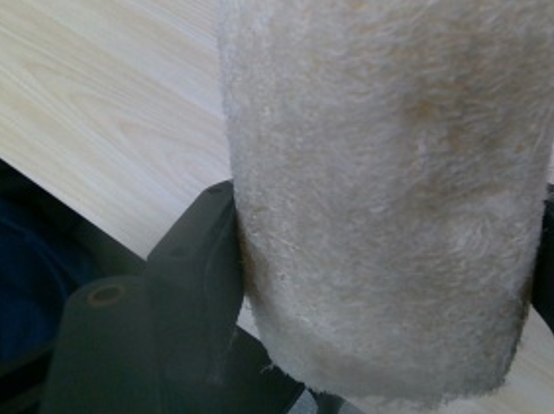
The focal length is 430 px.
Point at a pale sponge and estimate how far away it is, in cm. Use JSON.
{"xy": [393, 42], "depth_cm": 5.6}
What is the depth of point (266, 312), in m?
0.084
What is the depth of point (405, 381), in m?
0.078
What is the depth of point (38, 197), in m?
0.377
